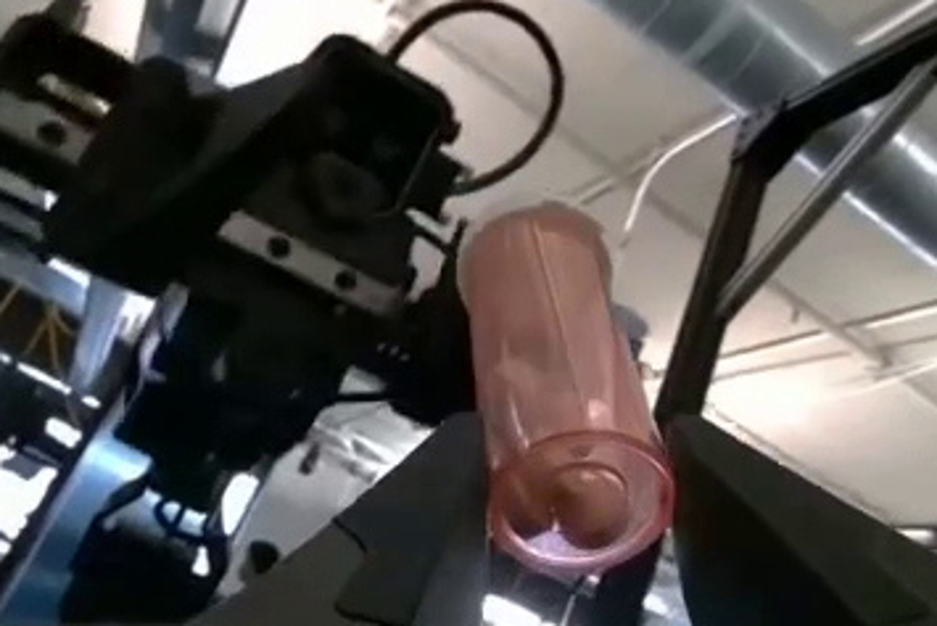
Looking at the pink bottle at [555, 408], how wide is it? I'd say 0.022 metres.
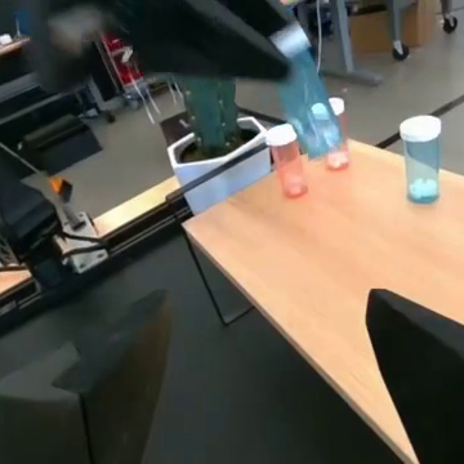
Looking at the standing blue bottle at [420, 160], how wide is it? I'd say 0.024 metres.
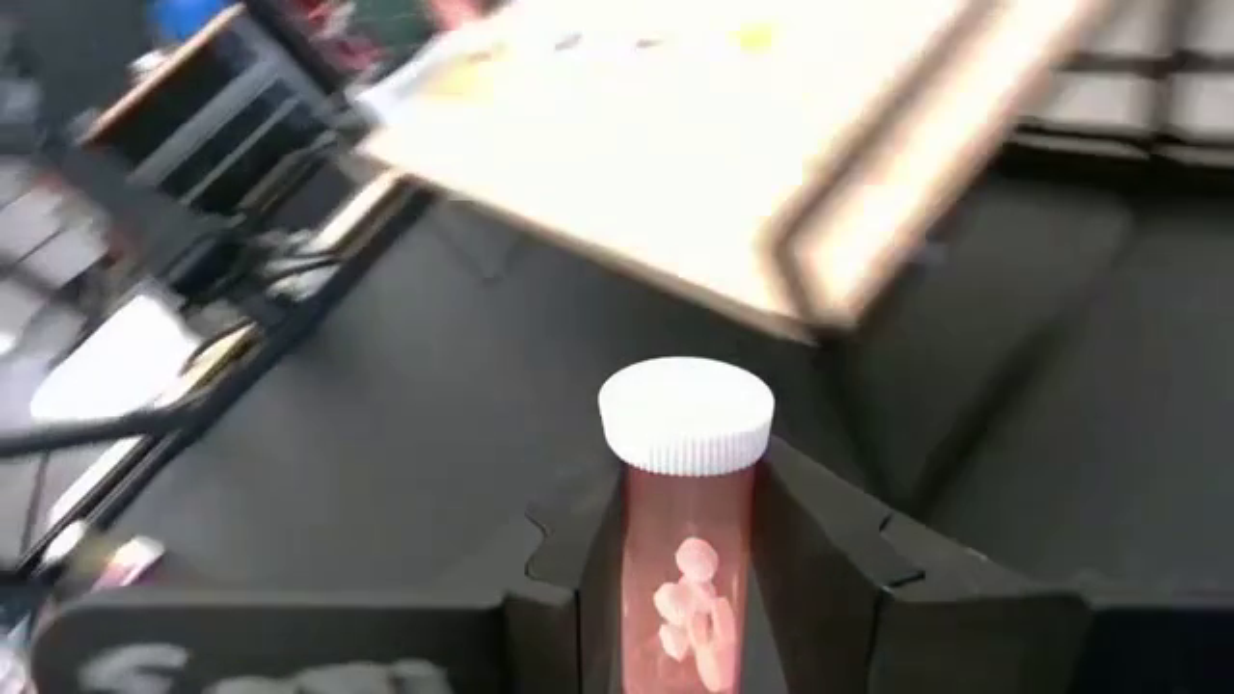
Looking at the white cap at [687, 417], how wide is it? I'd say 0.026 metres.
